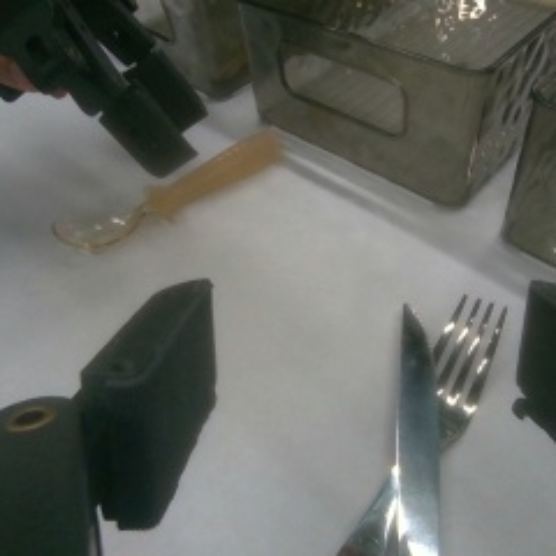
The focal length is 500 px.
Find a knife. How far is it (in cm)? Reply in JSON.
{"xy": [418, 436], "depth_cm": 17.9}
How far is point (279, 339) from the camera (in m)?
0.22
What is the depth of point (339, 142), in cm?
28.2
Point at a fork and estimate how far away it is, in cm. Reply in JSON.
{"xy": [459, 355], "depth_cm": 20.3}
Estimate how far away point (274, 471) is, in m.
0.18
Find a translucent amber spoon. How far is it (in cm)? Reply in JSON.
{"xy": [251, 156], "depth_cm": 28.3}
